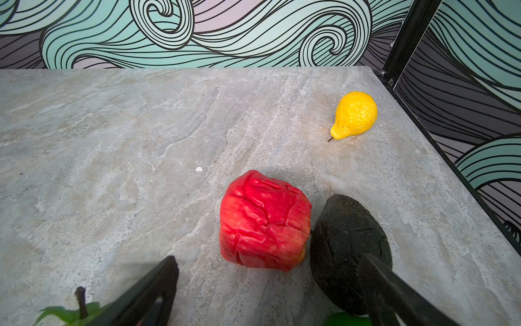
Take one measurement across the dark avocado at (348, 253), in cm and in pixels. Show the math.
Physical size ≈ 6.4 cm
Endpoints: (326, 295), (370, 214)
Apparent size = √((370 - 326)² + (295 - 214)²) = 92 px
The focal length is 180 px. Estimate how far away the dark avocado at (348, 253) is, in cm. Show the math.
Distance from the camera = focal length · physical size / apparent size = 180 · 6.4 / 92 = 12.5 cm
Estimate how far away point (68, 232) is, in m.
0.18
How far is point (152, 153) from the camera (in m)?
0.24
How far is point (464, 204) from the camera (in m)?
0.20
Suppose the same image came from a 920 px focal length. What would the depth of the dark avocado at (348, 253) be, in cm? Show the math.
Distance from the camera = focal length · physical size / apparent size = 920 · 6.4 / 92 = 64.0 cm
